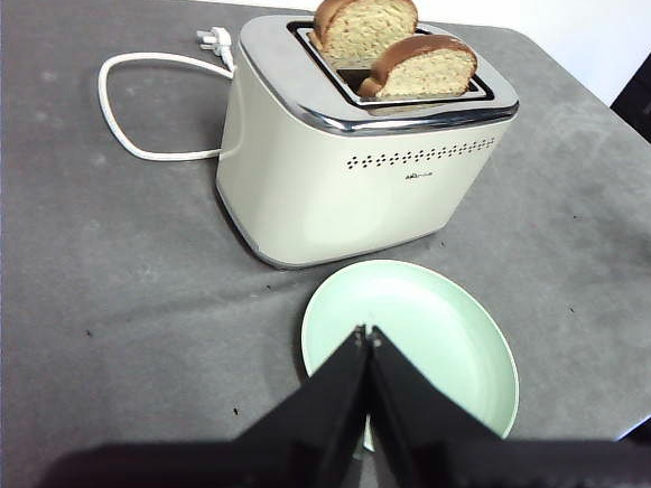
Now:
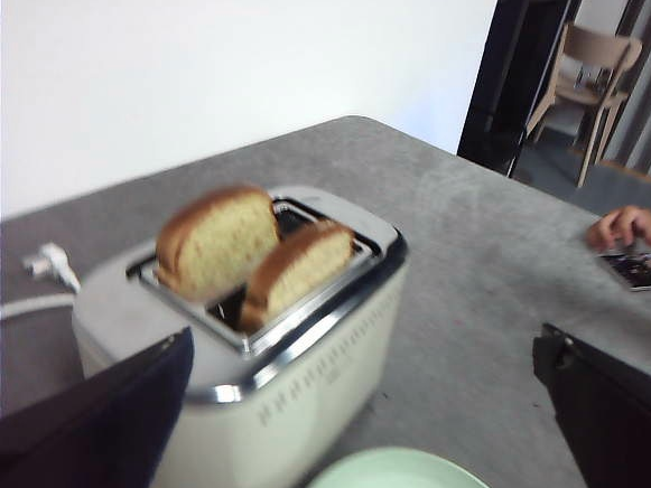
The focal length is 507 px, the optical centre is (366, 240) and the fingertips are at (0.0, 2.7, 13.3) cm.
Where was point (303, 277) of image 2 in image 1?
[421, 77]
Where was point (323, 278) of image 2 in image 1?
[436, 91]
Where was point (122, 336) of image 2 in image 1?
[272, 59]
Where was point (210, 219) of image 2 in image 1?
[364, 6]
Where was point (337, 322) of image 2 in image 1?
[436, 126]
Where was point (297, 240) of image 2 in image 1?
[430, 38]
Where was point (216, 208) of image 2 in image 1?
out of view
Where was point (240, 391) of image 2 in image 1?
[341, 128]
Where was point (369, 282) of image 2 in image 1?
[474, 113]
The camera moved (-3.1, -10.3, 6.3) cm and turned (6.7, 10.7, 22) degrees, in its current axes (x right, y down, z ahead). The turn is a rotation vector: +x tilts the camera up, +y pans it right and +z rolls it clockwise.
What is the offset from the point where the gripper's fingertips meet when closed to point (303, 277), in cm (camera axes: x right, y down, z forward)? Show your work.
Same point in image 1: (421, 77)
Lens distortion: small
Without the rotation = (421, 77) rotated by (-6.7, -10.7, -22) degrees = (275, 147)
Shift in y = 147 - 277 = -130 px
Pixels from centre = 147 - 240 = -93 px
Depth = (focal length · move down - pixels from centre · move ahead) / shift = (507 · (-10.3) - (-93) · 6.3) / (-130) = (-5222.1 - (-585.9)) / (-130) = -4636.2 / (-130) = 35.7 cm
Right of the camera = (x - centre x) · depth / focal length = (303 - 366) · 35.7 / 507 = -4.4 cm
Down from the camera = (y - centre y) · depth / focal length = (277 - 240) · 35.7 / 507 = 2.6 cm
From the fingertips = (right, down, depth) - fingertips = (-4.4, 2.6, 35.7) - (0.0, 2.7, 13.3) = (-4.4, -0.1, 22.4) cm
Would the fingertips close on that exact spot? no
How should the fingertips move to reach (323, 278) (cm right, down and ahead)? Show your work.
Same point in image 1: (436, 91)
Lens distortion: small
Without the rotation = (436, 91) rotated by (-6.7, -10.7, -22) degrees = (294, 155)
Shift in y = 155 - 278 = -123 px
Pixels from centre = 155 - 240 = -85 px
Depth = (focal length · move down - pixels from centre · move ahead) / shift = (507 · (-10.3) - (-85) · 6.3) / (-123) = (-5222.1 - (-535.5)) / (-123) = -4686.6 / (-123) = 38.1 cm
Right of the camera = (x - centre x) · depth / focal length = (323 - 366) · 38.1 / 507 = -3.2 cm
Down from the camera = (y - centre y) · depth / focal length = (278 - 240) · 38.1 / 507 = 2.9 cm
From the fingertips = (right, down, depth) - fingertips = (-3.2, 2.9, 38.1) - (0.0, 2.7, 13.3) = (-3.2, 0.2, 24.8) cm
Would the fingertips close on that exact spot? no
